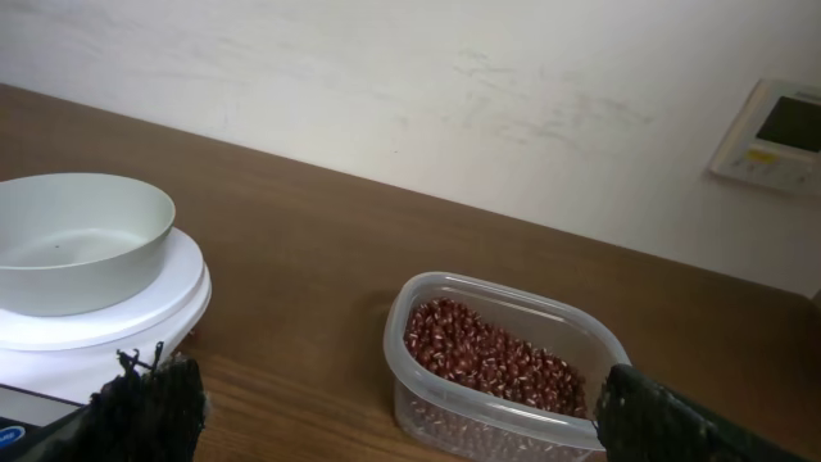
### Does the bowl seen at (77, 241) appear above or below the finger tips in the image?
In the image, the bowl seen at (77, 241) is above the finger tips.

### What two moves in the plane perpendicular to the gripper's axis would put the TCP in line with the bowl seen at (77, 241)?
The alignment correction needed for the bowl seen at (77, 241) in the tool frame is 246 millimetres left and 64 millimetres down.

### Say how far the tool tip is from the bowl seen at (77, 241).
The gap from the gripper tips to the bowl seen at (77, 241) is around 325 millimetres.

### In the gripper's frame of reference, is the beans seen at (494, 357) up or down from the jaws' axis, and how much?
The up/down offset of the beans seen at (494, 357) from the tool axis, in the tool frame, is 122 millimetres down.

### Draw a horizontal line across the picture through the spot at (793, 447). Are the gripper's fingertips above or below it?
The gripper's fingertips appear above the spot at (793, 447) in the picture.

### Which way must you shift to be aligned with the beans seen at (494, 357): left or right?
Relative to my fingers, the beans seen at (494, 357) are on my right.

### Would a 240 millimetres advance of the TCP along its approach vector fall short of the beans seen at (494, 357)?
no

